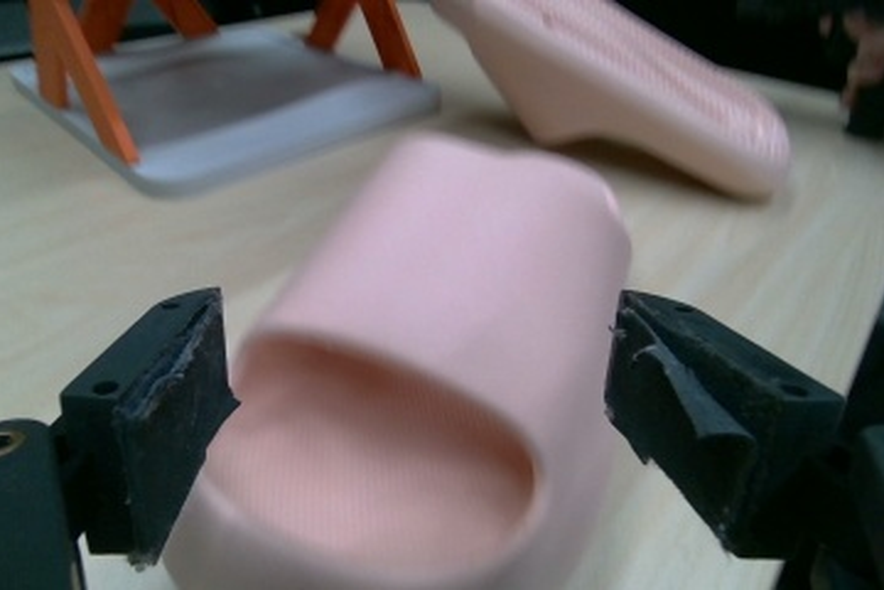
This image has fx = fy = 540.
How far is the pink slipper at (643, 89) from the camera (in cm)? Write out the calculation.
Physical span ≈ 19.7 cm
Edge pixels: (470, 43), (785, 128)
Span in the image = √((785 − 470)² + (128 − 43)²) = 326 px
Distance = focal length × physical span / span in the image = 540 × 19.7 / 326 = 32.6 cm
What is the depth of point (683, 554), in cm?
15.0
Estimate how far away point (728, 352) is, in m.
0.07
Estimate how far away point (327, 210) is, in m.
0.29
